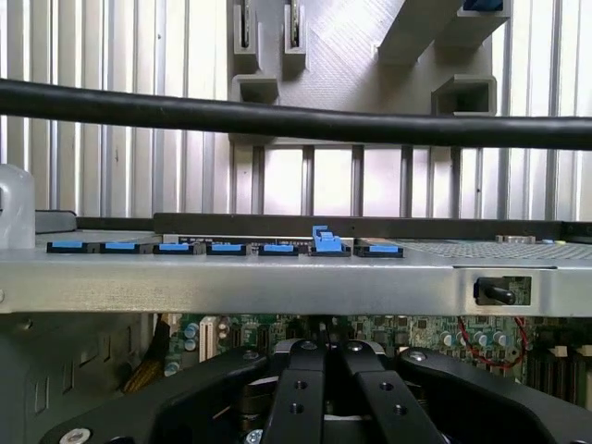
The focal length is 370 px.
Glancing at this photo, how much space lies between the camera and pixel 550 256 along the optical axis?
0.162 m

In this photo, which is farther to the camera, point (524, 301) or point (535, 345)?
point (535, 345)

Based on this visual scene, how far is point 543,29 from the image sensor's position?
29.3cm

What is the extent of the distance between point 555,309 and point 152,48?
12.03 inches

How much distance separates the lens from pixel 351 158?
290 mm

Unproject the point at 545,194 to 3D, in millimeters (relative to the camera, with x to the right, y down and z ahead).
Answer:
(205, -26, 296)

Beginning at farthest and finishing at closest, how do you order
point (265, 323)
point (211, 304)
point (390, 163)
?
point (390, 163) > point (265, 323) > point (211, 304)

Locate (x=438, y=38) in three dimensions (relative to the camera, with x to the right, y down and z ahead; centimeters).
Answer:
(10.8, -14.2, 27.2)

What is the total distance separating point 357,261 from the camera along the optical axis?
0.421 ft

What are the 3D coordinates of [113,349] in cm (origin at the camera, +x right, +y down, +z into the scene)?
(-10.6, 7.2, 21.0)

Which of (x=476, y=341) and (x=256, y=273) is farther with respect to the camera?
(x=476, y=341)

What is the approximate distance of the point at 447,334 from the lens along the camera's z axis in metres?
0.269

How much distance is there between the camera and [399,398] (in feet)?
0.273

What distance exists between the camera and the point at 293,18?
0.845 ft

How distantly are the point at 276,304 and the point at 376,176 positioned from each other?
0.651 feet

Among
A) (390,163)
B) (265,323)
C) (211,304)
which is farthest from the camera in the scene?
(390,163)

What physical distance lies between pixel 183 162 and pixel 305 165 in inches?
3.78

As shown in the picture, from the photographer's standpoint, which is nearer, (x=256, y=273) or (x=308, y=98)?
(x=256, y=273)

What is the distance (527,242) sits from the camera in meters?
0.260

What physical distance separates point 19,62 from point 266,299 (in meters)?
0.301

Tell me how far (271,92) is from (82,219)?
174 mm

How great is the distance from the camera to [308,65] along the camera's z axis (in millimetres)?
280

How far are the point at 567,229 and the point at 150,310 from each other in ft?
0.967
